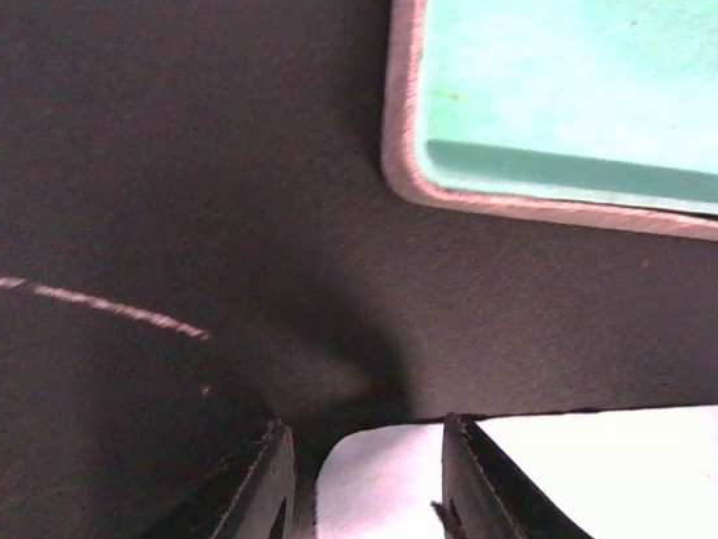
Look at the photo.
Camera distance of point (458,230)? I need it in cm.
Approx. 10.7 centimetres.

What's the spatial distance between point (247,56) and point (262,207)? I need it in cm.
Approx. 2.7 centimetres.

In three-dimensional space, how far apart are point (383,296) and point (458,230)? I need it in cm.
Approx. 2.1 centimetres.

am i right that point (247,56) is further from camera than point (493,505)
Yes.

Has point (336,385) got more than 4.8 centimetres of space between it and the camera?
Yes.

